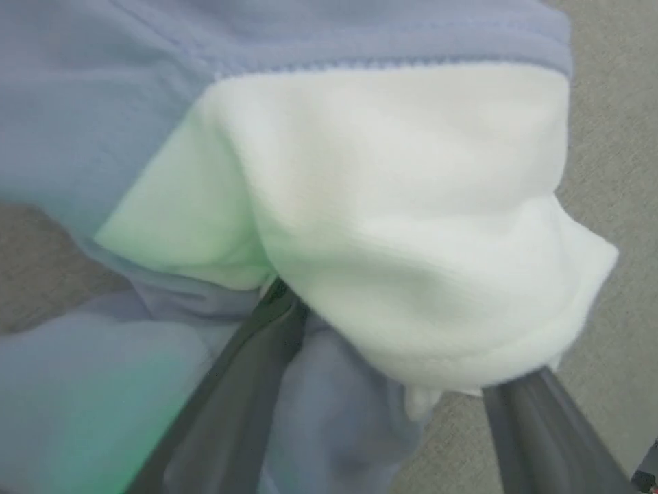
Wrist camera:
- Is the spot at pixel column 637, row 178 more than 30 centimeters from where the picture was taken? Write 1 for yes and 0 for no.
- 0
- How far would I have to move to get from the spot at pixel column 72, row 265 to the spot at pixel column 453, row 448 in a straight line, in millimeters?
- 146 millimeters
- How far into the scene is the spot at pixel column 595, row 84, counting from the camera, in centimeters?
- 16.5 centimeters
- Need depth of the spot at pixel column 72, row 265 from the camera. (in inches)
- 4.3 inches
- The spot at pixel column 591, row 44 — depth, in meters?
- 0.168 meters
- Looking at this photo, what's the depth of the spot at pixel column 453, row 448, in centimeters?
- 12.6 centimeters
